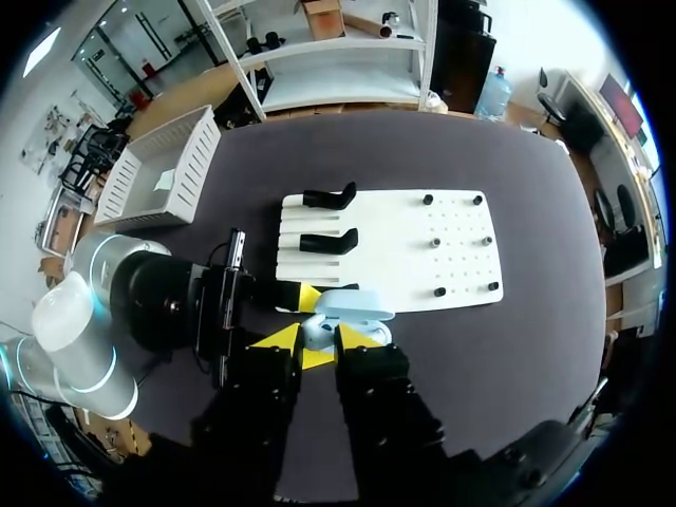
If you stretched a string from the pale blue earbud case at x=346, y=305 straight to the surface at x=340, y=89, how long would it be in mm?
1570

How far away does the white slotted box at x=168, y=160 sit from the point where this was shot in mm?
422

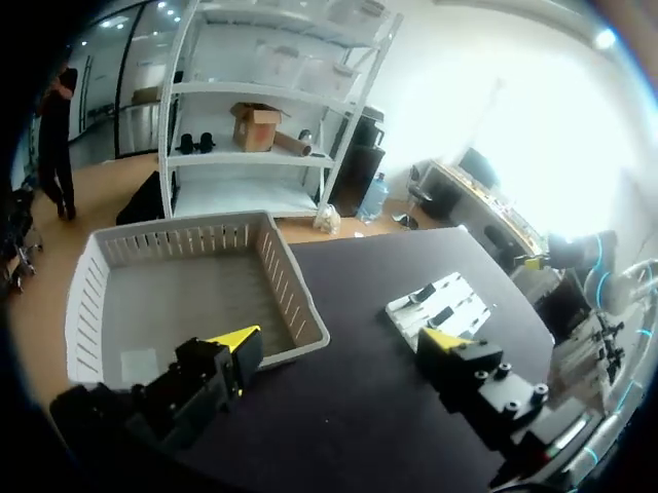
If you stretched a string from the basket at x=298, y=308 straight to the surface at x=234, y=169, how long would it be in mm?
1716

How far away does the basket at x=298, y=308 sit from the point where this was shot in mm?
259

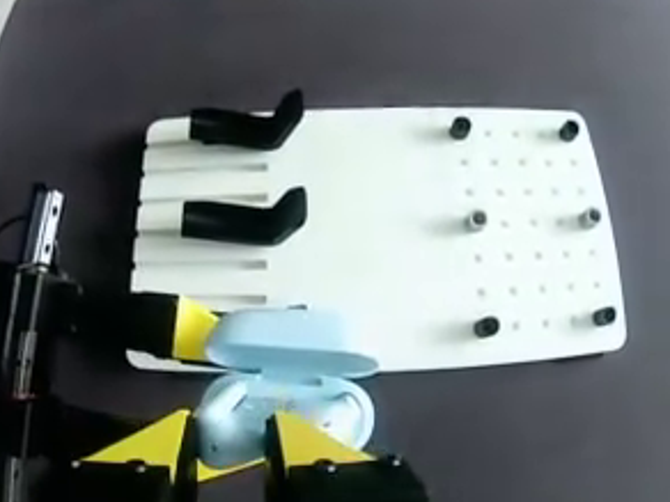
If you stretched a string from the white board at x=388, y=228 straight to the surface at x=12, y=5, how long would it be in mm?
408

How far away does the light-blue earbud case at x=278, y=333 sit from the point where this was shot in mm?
124

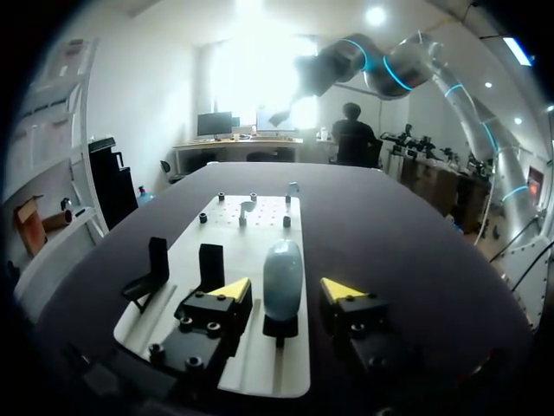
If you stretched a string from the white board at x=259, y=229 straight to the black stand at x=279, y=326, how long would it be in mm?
150

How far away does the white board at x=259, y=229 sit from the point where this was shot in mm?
233

